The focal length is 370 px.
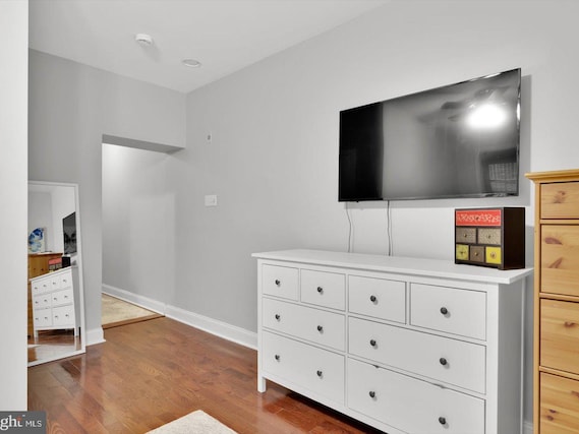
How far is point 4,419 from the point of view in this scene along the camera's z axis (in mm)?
1782

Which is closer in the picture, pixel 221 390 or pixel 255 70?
pixel 221 390

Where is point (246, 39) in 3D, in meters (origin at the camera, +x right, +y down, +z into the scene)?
(-0.33, -1.39, 2.90)

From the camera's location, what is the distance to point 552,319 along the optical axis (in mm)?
1354

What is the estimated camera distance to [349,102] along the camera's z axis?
2.58 m

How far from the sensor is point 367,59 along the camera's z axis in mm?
2486

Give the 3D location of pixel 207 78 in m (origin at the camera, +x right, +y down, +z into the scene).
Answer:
(-0.82, -1.38, 3.71)

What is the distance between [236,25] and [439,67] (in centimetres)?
148

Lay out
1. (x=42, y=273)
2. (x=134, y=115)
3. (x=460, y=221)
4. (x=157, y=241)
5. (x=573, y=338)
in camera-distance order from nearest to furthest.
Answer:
1. (x=573, y=338)
2. (x=460, y=221)
3. (x=42, y=273)
4. (x=134, y=115)
5. (x=157, y=241)

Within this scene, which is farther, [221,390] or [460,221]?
[221,390]

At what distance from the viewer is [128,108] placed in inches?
148

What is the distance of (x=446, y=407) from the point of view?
1.61 metres

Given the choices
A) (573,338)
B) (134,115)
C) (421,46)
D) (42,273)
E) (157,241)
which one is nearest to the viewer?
(573,338)

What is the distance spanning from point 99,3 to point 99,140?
4.66 feet

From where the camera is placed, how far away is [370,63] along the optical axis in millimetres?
2470

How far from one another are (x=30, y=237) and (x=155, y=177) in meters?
1.66

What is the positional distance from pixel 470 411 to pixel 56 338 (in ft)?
10.6

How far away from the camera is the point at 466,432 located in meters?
1.55

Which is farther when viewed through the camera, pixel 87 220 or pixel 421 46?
pixel 87 220

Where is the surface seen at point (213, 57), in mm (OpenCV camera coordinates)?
(-659, -1386, 3230)

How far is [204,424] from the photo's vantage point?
2.05 m

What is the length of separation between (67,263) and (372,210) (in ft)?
8.87

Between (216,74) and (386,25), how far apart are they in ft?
5.95
